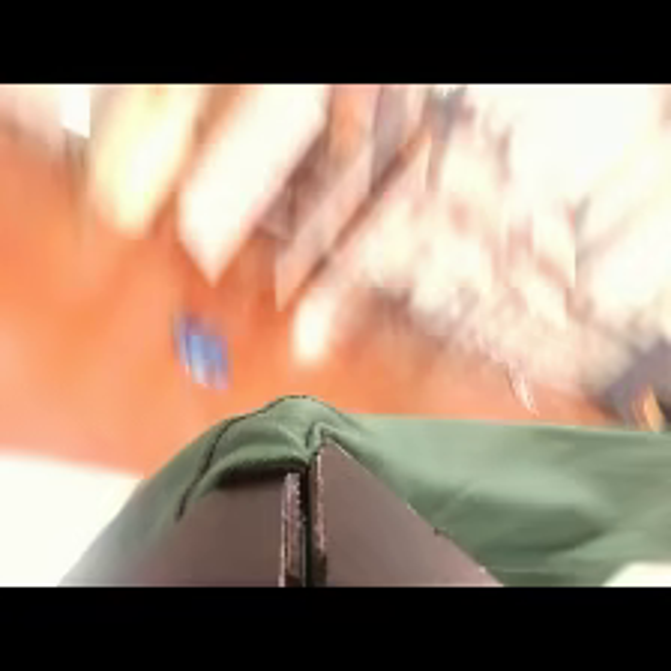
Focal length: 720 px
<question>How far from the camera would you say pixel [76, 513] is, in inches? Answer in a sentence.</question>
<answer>From the viewpoint of this photo, pixel [76, 513] is 30.2 in away.</answer>
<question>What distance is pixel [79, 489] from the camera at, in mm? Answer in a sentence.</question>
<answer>Relative to the camera, pixel [79, 489] sits at a depth of 795 mm.</answer>
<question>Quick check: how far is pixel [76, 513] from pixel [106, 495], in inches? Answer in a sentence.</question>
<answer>The Euclidean distance from pixel [76, 513] to pixel [106, 495] measures 2.2 in.</answer>
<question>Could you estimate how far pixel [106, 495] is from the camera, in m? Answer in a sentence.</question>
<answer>The range from the camera to pixel [106, 495] is 0.819 m.</answer>
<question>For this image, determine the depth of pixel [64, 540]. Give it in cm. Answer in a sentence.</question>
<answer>In this image, the depth of pixel [64, 540] is roughly 73.4 cm.</answer>
